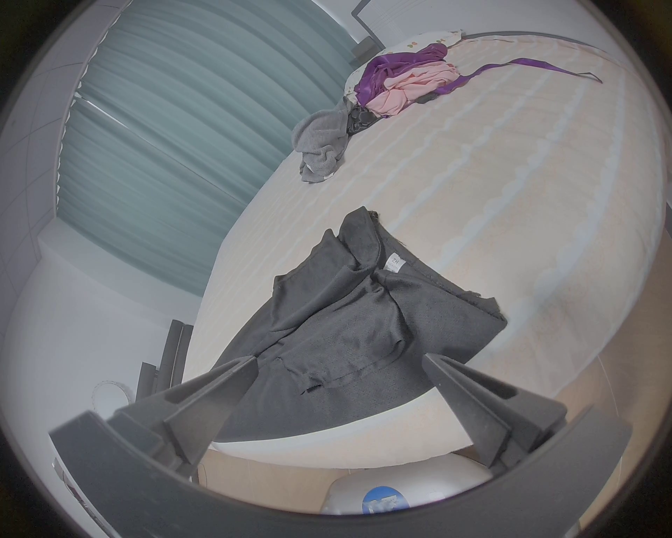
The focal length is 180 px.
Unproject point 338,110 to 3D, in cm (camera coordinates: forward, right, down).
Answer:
(41.6, 0.9, -45.2)

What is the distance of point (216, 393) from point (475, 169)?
0.270 m

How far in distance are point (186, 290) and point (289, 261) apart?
8.790 ft

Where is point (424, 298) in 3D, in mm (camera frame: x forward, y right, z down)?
(132, 69, 22)

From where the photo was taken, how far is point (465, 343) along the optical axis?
99mm

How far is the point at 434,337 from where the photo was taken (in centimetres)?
11.5

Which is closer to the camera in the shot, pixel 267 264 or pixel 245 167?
pixel 267 264

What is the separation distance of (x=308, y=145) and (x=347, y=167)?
124 mm

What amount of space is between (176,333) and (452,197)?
277.4 centimetres

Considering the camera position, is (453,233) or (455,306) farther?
(453,233)

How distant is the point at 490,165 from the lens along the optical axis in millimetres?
139

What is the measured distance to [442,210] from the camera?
0.541 feet

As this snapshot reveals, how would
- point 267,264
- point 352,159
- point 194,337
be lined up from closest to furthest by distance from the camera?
point 352,159 < point 267,264 < point 194,337

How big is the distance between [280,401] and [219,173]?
1785 mm

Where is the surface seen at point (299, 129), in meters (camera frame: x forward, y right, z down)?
(0.408, -0.097, -0.376)

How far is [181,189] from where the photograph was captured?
1277mm

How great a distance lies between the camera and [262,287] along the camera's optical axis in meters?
0.380

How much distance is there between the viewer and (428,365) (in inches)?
3.28

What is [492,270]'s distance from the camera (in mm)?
112

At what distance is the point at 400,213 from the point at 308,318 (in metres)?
0.168

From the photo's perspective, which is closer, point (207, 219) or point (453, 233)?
point (453, 233)

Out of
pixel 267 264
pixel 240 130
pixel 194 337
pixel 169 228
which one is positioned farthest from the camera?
pixel 169 228

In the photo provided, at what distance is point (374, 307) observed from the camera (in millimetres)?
161
